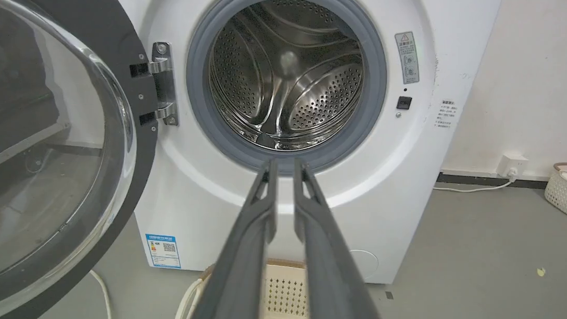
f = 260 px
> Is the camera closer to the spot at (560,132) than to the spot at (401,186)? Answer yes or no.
no
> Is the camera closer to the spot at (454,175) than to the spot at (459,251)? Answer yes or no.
no
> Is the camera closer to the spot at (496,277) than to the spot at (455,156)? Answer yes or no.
yes
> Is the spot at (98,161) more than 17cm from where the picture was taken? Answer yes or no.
yes
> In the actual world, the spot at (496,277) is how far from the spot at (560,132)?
About 74cm apart.
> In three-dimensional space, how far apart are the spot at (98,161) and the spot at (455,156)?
My estimate is 117cm.
